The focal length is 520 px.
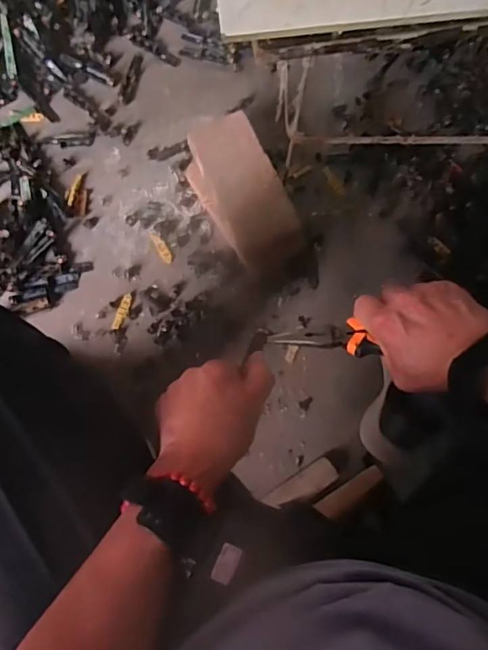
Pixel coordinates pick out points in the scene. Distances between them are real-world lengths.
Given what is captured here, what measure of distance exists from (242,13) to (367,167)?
18.78 inches

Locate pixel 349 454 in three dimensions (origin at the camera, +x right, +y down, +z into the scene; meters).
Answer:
(0.158, 0.194, 0.782)

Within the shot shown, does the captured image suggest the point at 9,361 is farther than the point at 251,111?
No

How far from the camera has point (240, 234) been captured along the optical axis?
784mm

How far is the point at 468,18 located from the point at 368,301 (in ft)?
0.855

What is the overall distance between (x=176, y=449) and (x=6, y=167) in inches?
26.80

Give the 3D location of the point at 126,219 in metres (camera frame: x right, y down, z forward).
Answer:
(-0.193, -0.173, 0.852)

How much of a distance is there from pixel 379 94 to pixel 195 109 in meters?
0.312

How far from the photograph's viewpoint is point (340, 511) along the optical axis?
0.488 m

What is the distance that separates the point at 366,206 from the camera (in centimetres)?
85.5

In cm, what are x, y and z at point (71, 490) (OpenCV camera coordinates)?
(-11.4, 11.0, 34.6)

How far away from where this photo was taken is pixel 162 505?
0.337 meters

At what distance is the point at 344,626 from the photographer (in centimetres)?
29.2

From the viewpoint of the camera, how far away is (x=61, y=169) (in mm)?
856

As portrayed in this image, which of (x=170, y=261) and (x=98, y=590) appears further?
(x=170, y=261)

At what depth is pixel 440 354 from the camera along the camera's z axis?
1.253 feet

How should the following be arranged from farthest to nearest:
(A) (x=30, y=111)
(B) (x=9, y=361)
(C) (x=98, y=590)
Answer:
(A) (x=30, y=111) > (B) (x=9, y=361) > (C) (x=98, y=590)

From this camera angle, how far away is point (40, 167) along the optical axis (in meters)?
0.853

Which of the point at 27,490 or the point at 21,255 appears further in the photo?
the point at 21,255

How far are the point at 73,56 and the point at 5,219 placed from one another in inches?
12.02

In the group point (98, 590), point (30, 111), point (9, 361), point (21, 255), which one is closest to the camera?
point (98, 590)

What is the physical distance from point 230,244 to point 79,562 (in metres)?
0.589

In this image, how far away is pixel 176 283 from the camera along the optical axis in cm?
83.3
